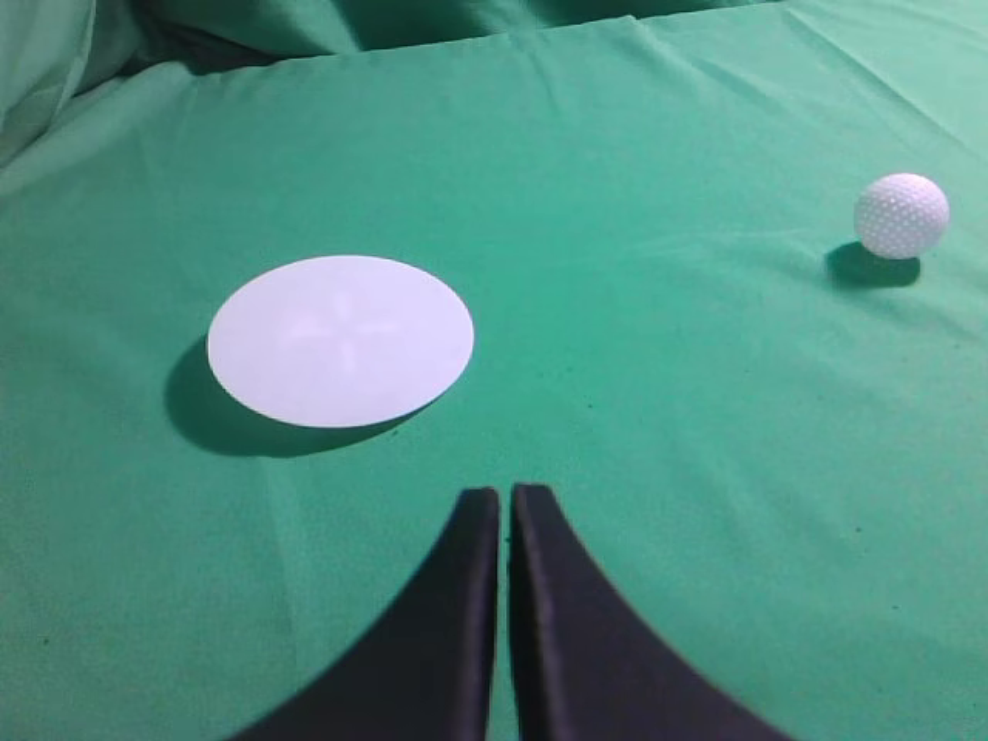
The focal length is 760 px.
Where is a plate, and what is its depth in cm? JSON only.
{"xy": [341, 338], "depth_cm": 34.4}
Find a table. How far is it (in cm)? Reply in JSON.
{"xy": [666, 386], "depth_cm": 31.6}
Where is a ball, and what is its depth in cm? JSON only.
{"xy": [900, 212], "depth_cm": 34.6}
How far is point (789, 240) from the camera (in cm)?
39.0
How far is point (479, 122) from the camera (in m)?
0.530
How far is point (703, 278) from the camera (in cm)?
37.1
